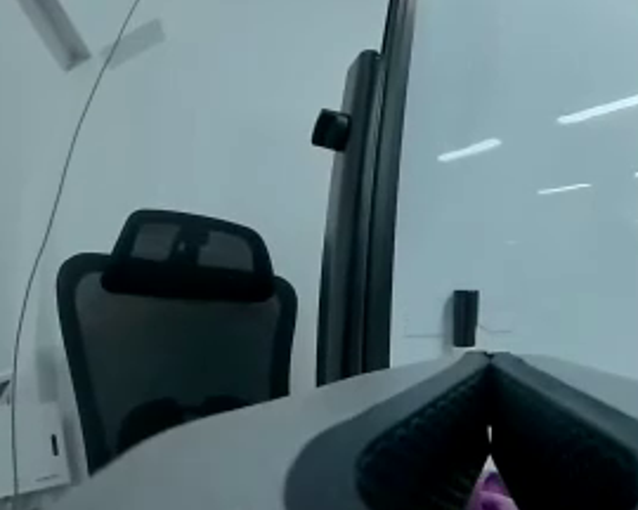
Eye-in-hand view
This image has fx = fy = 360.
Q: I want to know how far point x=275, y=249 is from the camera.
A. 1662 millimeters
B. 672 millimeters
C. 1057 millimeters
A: C. 1057 millimeters
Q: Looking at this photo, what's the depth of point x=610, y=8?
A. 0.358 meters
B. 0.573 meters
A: A. 0.358 meters
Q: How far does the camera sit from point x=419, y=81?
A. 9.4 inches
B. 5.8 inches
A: A. 9.4 inches
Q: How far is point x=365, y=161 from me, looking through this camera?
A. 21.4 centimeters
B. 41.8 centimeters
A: A. 21.4 centimeters
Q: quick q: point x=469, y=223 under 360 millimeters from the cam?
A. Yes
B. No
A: A. Yes
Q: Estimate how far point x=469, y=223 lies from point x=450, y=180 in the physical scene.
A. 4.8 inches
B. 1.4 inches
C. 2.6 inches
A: B. 1.4 inches
